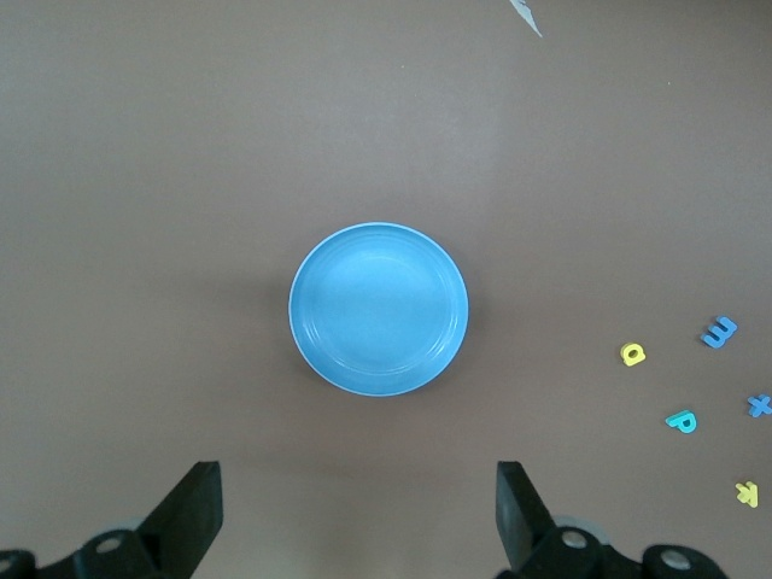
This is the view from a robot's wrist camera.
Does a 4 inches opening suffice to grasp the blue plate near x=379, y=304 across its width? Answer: nope
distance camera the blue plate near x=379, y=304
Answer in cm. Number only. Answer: 53
